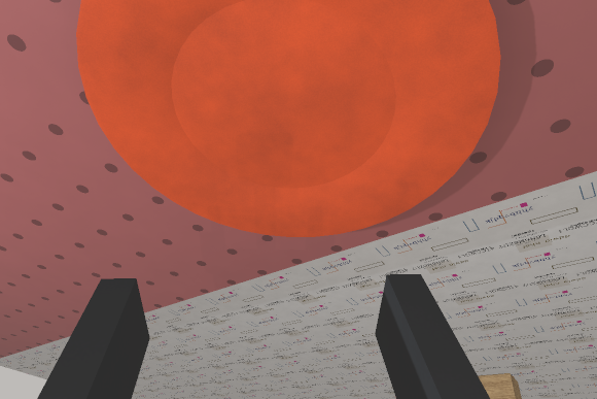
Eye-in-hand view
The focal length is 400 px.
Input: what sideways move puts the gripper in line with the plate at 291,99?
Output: 0.8 inches to the right
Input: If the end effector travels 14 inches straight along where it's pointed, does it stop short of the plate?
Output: no
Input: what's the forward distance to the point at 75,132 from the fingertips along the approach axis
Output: 9.2 inches
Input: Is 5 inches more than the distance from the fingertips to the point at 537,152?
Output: no
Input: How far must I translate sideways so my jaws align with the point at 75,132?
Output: 5.8 inches to the left
